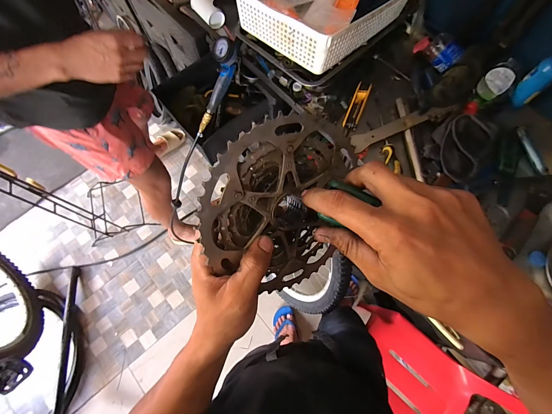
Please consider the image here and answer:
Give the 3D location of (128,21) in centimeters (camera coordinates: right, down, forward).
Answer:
(-82.6, -103.8, 158.3)

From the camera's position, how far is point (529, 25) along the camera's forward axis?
0.598 metres

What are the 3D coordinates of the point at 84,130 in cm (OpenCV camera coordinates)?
(-48.8, -19.5, 71.9)

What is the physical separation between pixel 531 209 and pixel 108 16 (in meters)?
2.566

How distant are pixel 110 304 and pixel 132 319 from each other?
135 millimetres

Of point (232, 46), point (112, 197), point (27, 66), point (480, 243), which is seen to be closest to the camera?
point (480, 243)

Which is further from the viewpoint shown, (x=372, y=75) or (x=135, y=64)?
(x=372, y=75)

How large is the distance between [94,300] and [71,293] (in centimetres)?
10.8

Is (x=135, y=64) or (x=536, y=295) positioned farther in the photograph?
(x=135, y=64)

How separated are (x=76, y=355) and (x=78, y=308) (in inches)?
8.26

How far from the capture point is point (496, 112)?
70.4 centimetres

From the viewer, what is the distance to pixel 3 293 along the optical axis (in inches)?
56.32

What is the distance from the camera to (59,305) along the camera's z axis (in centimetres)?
143.6

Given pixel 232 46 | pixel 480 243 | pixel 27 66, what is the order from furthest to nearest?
pixel 232 46 > pixel 27 66 > pixel 480 243

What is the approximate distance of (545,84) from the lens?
612mm

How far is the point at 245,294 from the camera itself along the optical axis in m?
0.239

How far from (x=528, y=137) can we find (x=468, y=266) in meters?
0.687

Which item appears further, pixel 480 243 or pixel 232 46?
pixel 232 46

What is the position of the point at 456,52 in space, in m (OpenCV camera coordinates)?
(0.425, -0.365, 0.665)

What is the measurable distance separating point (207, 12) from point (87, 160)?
1.779ft

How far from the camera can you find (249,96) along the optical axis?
3.418ft

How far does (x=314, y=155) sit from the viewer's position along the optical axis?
0.909 feet

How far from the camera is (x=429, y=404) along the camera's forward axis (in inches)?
33.96
